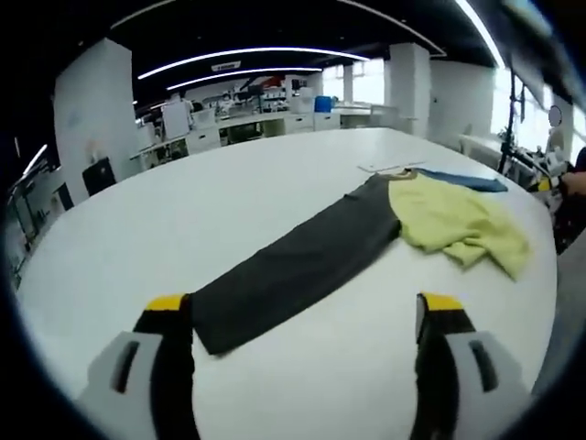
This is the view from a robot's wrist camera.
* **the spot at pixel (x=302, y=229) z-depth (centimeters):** 29.4
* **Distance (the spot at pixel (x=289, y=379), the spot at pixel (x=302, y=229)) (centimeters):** 20.9
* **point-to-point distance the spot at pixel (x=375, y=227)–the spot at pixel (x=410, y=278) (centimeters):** 10.0
